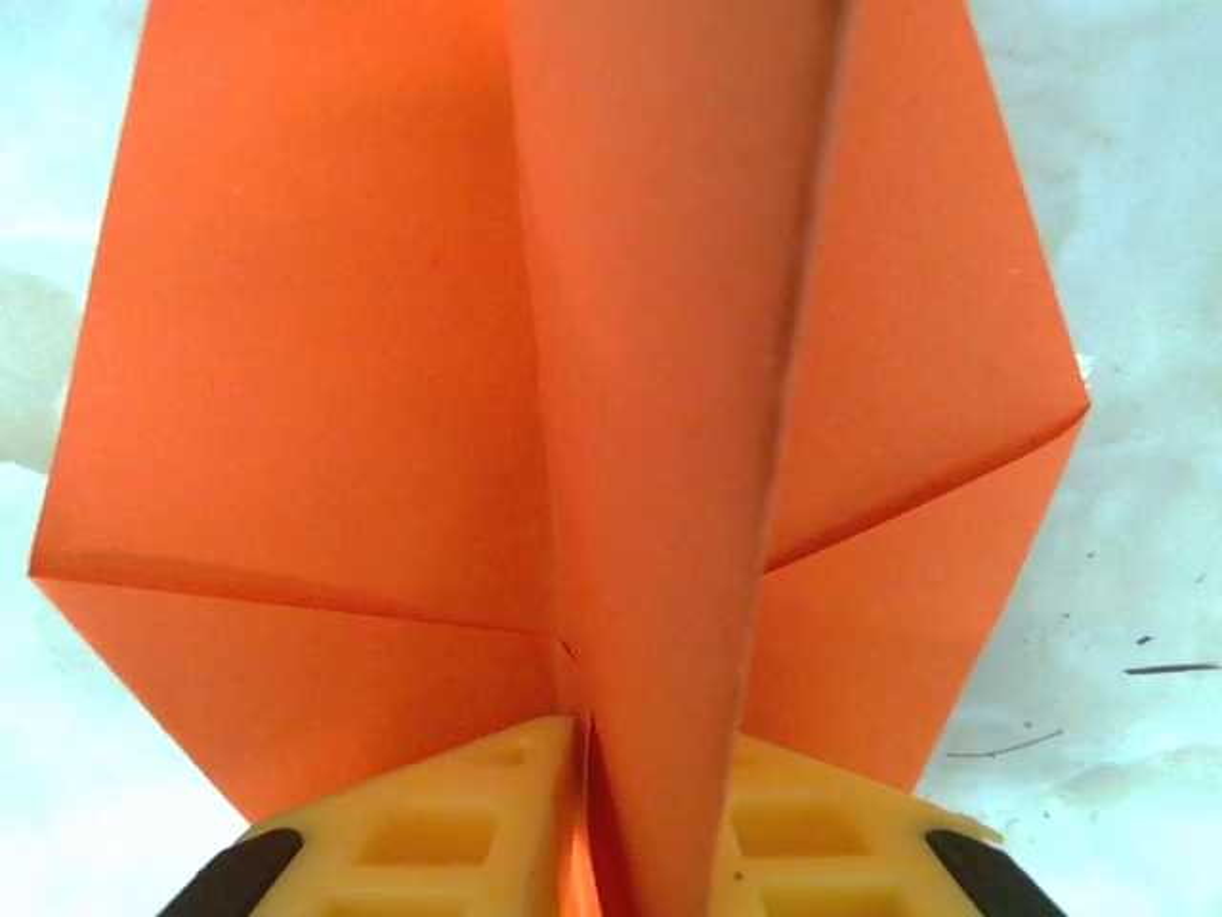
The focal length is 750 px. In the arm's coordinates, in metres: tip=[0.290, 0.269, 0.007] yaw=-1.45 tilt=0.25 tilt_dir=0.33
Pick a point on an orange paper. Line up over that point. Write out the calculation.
Orange paper: pixel (455, 501)
Going straight down, the gripper lands at: (616, 750)
Offset right in the image: about -0.017 m
Offset up in the image: about 0.032 m
Image right, in the arm's axes = (cos(yaw), sin(yaw)) = (cos(-1.45), sin(-1.45)) = (0.121, -0.993)
Image up, in the arm's axes = (-sin(yaw), cos(yaw)) = (0.993, 0.121)
Move = offset right * image right + offset up * image up = -0.017 * (0.121, -0.993) + 0.032 * (0.993, 0.121) = (0.030, 0.021) m
Target = tip + move = (0.290, 0.269) + (0.030, 0.021) = (0.320, 0.290) m
Distance to move = sqrt(0.030^2 + 0.021^2) = 0.037 m
Lined up before the move (within 0.02 m)? 0.037 >= 0.02, so no
